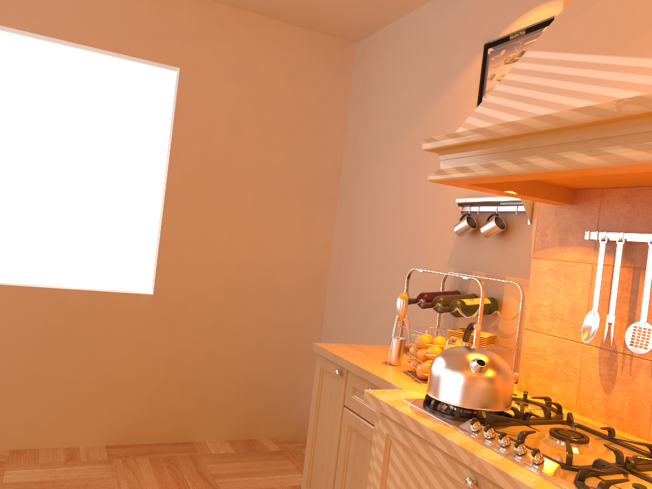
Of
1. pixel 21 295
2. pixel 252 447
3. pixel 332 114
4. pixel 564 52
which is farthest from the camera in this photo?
pixel 332 114

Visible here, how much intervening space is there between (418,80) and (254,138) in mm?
1098

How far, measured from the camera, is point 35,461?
2970mm

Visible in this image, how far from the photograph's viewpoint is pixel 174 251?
340cm

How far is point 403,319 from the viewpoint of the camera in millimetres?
2219

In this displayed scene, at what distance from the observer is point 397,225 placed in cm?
314

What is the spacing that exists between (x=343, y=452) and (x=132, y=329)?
5.50 ft

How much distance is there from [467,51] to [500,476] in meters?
2.11

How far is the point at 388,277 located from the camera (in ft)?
10.4

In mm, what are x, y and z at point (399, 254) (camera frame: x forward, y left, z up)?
(3086, -402, -54)

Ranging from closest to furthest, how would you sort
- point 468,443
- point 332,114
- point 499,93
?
point 468,443 < point 499,93 < point 332,114

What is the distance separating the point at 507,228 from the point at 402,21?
160 cm

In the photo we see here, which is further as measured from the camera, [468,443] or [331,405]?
[331,405]

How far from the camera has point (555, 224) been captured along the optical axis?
1948mm

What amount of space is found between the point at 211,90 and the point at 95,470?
224 centimetres

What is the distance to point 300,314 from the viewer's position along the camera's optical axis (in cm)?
377

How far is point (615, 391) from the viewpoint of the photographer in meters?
1.68

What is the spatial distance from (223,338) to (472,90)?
2078 mm

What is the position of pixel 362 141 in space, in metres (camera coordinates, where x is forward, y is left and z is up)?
(3.61, -0.23, 0.66)

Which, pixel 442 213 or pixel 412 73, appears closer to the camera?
pixel 442 213

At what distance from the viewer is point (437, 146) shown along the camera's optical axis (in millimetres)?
1675

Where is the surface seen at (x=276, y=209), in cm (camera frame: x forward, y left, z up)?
(367, 32, 23)

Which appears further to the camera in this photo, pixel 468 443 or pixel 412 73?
pixel 412 73
